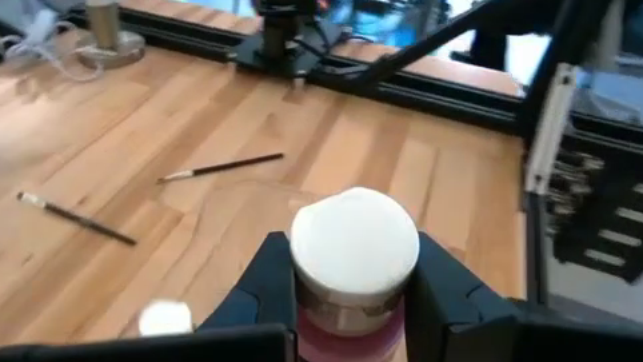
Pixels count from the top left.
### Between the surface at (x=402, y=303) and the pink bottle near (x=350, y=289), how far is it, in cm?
1.7

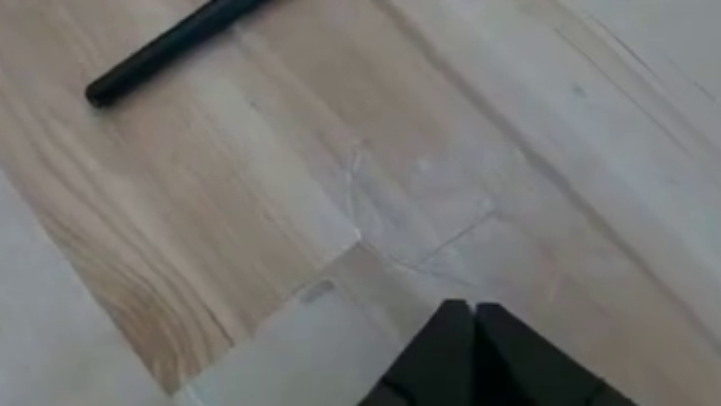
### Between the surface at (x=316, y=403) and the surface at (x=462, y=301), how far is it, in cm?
2.9

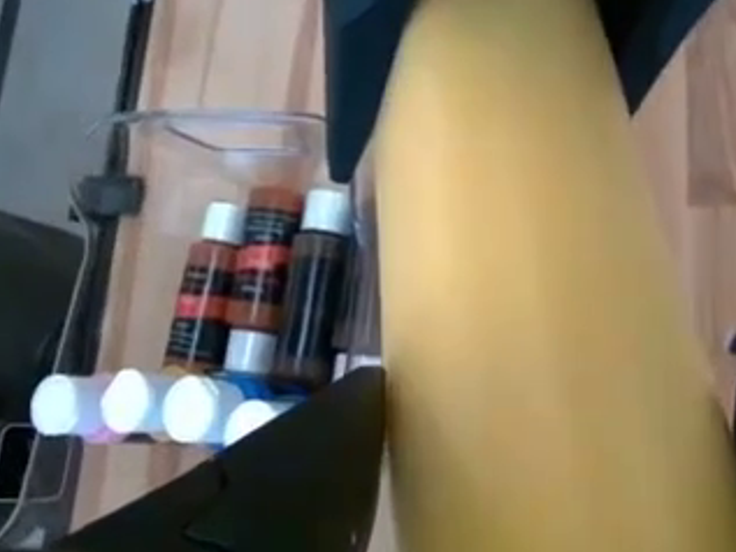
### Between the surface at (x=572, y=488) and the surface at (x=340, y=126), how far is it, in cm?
8.7

